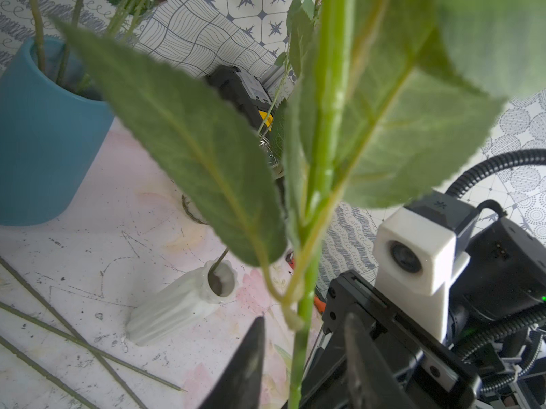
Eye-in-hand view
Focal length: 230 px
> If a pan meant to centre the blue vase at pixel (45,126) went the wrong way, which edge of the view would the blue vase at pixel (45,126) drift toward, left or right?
left
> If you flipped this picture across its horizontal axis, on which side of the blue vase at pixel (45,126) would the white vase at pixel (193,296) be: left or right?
right
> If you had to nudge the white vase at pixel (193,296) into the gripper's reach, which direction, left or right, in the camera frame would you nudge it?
right
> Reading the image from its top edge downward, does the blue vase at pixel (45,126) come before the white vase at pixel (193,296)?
yes
